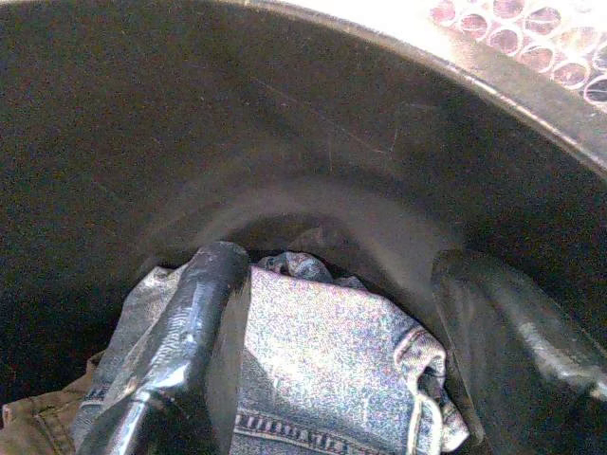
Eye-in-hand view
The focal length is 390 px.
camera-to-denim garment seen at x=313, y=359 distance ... 20.7 centimetres
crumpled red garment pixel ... no crumpled red garment visible
